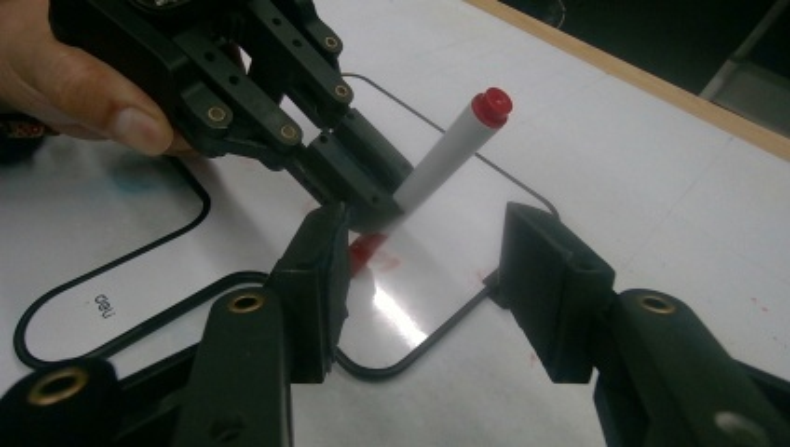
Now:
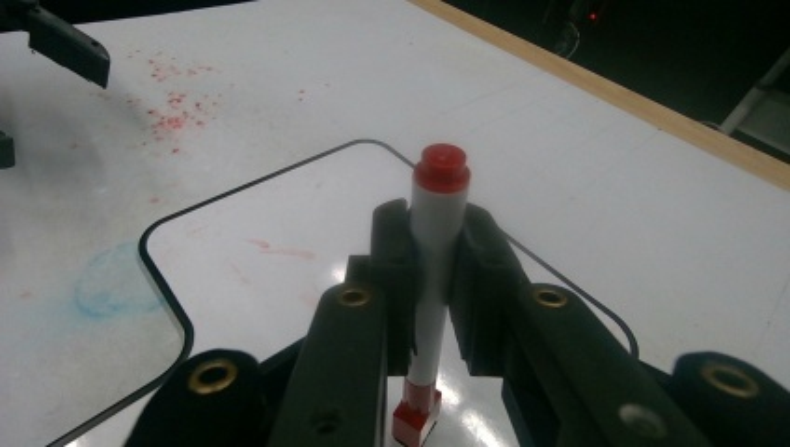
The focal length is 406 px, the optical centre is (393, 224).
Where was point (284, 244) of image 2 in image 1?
hidden
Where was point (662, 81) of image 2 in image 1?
[644, 54]
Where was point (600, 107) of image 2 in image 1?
[558, 55]
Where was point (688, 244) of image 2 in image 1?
[616, 158]
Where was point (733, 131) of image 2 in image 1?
[709, 103]
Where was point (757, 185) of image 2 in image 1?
[684, 118]
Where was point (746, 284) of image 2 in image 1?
[657, 186]
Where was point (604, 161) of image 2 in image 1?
[555, 96]
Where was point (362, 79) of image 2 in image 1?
[346, 27]
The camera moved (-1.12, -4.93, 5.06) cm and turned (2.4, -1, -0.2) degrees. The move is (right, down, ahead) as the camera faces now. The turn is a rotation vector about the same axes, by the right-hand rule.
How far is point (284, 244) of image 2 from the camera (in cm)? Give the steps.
In image 1: hidden, so can't triangulate
Estimated depth: about 20.7 cm
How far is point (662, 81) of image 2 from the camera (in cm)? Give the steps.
In image 1: (644, 54)
Lens distortion: small
With the camera's turn undone = (644, 54) rotated by (-2.4, 1, 0.2) degrees = (650, 73)
Parallax in x = 650 - 662 = -12 px
Pixels from centre = 650 - 393 = 257 px
Depth = (focal length * move right - pixels from centre * move ahead) / parallax = (406 * (-1.12) - 257 * 5.06) / (-12) = (-454.72 - 1300.42) / (-12) = -1755.14 / (-12) = 146.3 cm
